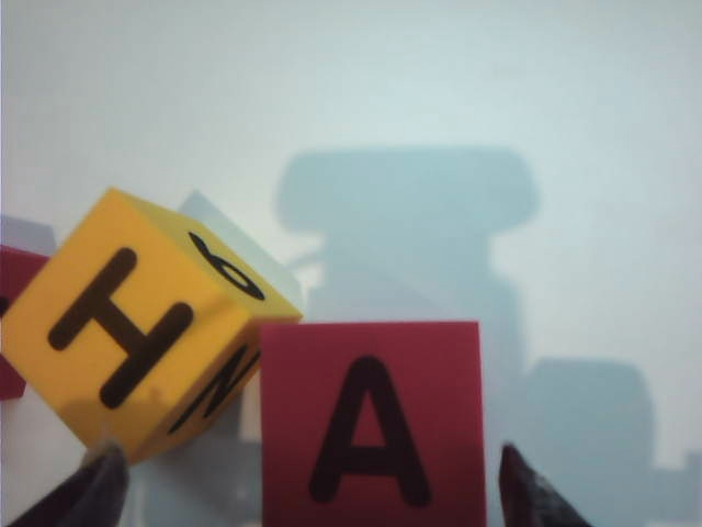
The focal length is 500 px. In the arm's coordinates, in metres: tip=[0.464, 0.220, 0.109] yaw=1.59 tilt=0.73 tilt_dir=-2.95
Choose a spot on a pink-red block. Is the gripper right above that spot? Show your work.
Pink-red block: at (11, 389)
Spot straight below the gripper: (325, 443)
Error right in the image: about -0.124 m
Error up in the image: about 0.003 m
Image right, in the arm's axes = (cos(yaw), sin(yaw)) = (cos(1.59), sin(1.59)) = (-0.019, 1.000)
Image up, in the arm's axes = (-sin(yaw), cos(yaw)) = (-1.000, -0.019)
Move = error right * image right + error up * image up = -0.124 * (-0.019, 1.000) + 0.003 * (-1.000, -0.019) = (-0.001, -0.124) m
Goal = tip + move = (0.464, 0.220) + (-0.001, -0.124) = (0.463, 0.096) m
Length of the move = sqrt((-0.001)^2 + (-0.124)^2) = 0.124 m
Lined up (within 0.02 m)? 0.124 >= 0.02, so no
